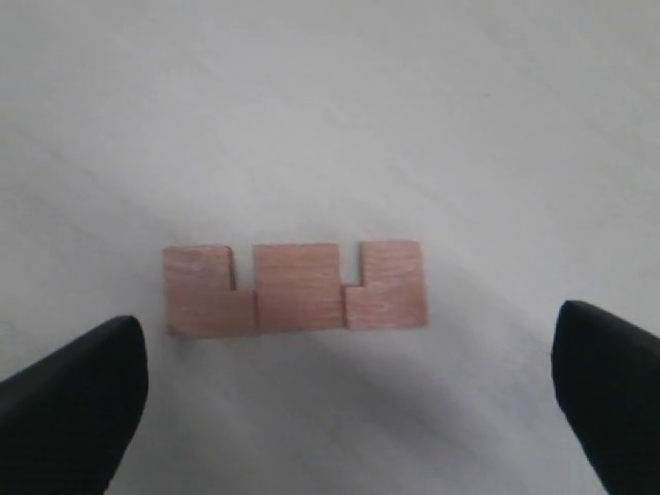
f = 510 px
Question: Work out how far the spot at pixel (353, 63) is from the camera's viewpoint.
Answer: Somewhere near 0.165 m.

Question: Work out how far the spot at pixel (124, 440) is from the camera's viewpoint.
Answer: Somewhere near 0.110 m.

Question: Work out how far the spot at pixel (271, 326) is from the camera's viewpoint.
Answer: Somewhere near 0.148 m.

Question: Work out how far the spot at pixel (204, 154) is from the camera's viewpoint.
Answer: Somewhere near 0.157 m.

